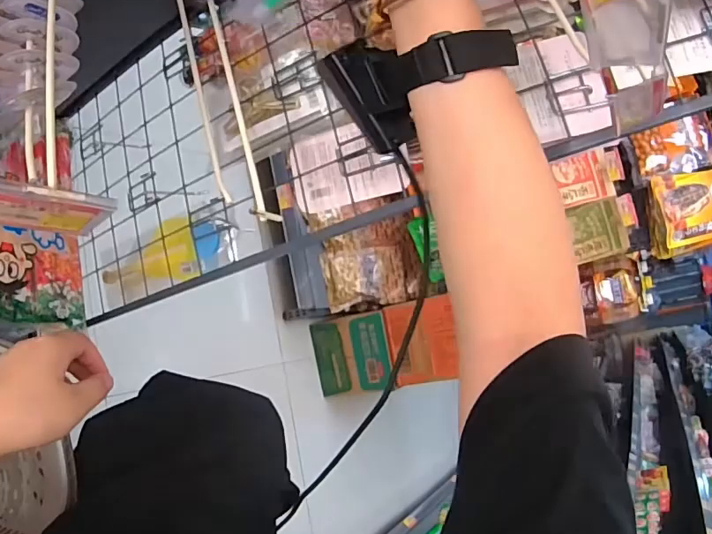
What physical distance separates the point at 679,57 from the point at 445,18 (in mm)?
224

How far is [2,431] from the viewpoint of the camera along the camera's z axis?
0.730ft

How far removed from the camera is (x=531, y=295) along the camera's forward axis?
26.8 cm

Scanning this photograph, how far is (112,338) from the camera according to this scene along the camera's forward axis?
69.19 inches

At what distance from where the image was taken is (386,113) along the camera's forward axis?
0.311m

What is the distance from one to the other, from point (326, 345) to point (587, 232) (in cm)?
80.8

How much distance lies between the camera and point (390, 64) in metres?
0.301

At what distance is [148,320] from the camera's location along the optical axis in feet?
5.463

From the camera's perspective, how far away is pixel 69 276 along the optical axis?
1.939ft

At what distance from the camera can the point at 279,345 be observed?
1.537 meters

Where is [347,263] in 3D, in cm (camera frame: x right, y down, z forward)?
(-2.5, -1.0, 158.0)

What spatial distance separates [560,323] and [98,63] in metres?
0.666

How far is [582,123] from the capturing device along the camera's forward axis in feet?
1.324

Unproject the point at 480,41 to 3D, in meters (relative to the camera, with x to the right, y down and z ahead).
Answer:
(0.071, -0.120, 0.270)

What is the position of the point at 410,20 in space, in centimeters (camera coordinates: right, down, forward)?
(3.5, -13.7, 28.3)
